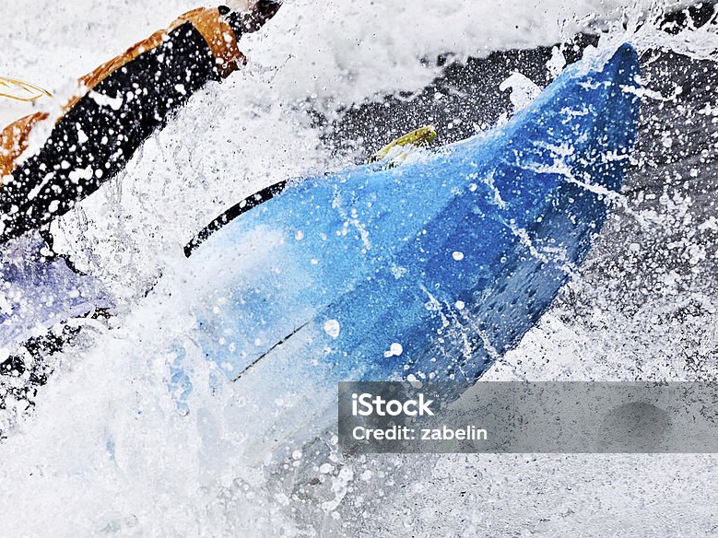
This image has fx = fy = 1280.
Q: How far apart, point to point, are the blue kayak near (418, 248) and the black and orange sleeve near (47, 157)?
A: 0.5 m.
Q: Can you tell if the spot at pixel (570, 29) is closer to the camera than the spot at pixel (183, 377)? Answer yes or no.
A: No.
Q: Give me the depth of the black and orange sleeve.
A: 1.8 m.
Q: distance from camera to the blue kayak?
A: 1.8 m.
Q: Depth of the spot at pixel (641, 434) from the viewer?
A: 2.1 m.
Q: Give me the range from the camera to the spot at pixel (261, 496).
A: 1.9 m.
